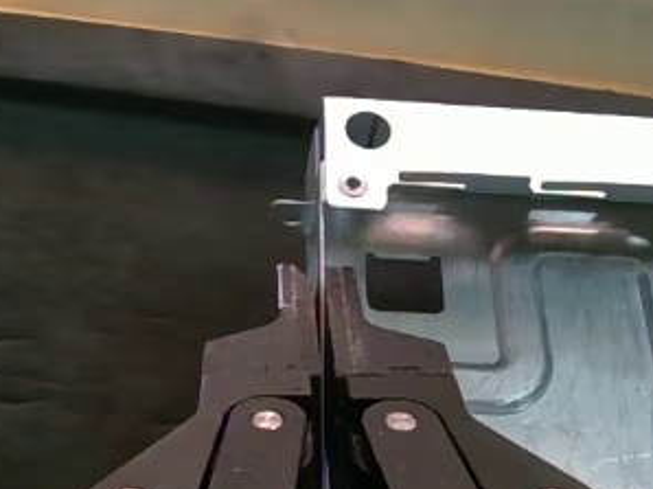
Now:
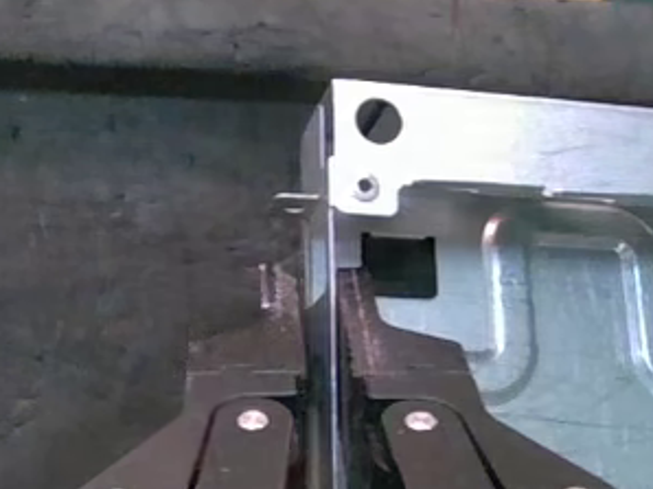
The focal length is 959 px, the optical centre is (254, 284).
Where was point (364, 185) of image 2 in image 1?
moved
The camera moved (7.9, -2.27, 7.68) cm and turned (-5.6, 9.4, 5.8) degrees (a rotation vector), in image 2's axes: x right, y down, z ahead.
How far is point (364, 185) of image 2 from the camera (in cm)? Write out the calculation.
In image 1: it moved, so can't triangulate
Estimated depth ~ 15.2 cm
